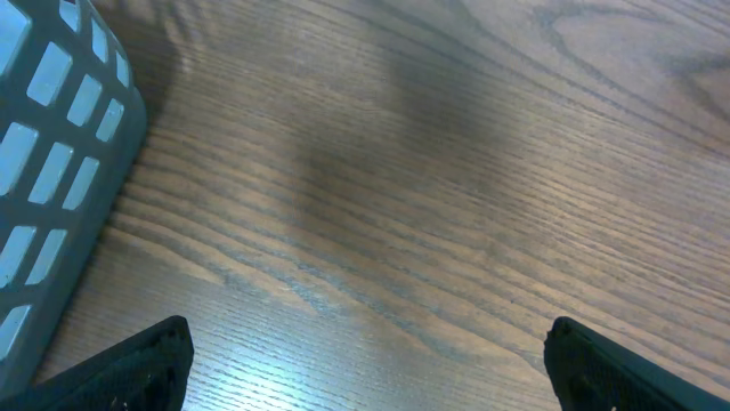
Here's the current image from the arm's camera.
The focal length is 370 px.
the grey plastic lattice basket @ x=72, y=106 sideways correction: 12 centimetres to the left
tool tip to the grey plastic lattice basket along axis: 9 centimetres
